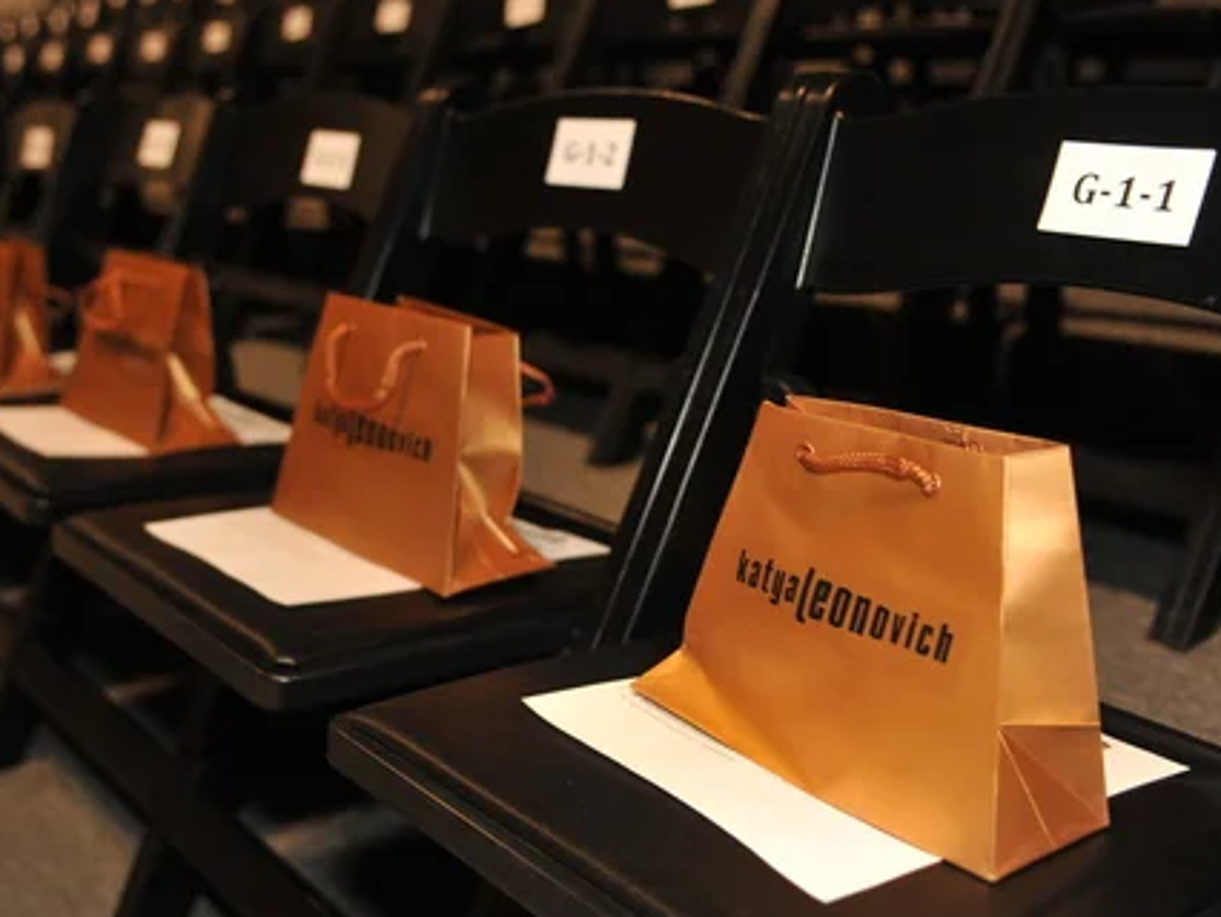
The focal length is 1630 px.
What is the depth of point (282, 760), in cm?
134.7
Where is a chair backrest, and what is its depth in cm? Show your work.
Position in the image: (606, 196)
Opposite edges: (405, 242), (772, 190)
Span in the image = √((772 - 405)² + (242 - 190)²) = 371 px
Real span ≈ 25.6 cm
Depth = focal length × real span / span in the image = 1630 × 25.6 / 371 = 112.5 cm
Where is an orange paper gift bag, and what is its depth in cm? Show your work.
Position in the image: (901, 634)
Opposite edges: (758, 422), (1056, 846)
Span in the image = √((1056 - 758)² + (846 - 422)²) = 518 px
Real span ≈ 23.1 cm
Depth = focal length × real span / span in the image = 1630 × 23.1 / 518 = 72.7 cm
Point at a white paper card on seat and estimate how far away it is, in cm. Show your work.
Position in the image: (760, 789)
Opposite edges: (525, 703), (1179, 772)
Span in the image = √((1179 - 525)² + (772 - 703)²) = 658 px
Real span ≈ 30.4 cm
Depth = focal length × real span / span in the image = 1630 × 30.4 / 658 = 75.3 cm
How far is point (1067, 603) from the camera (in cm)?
70.7
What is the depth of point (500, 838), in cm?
72.4
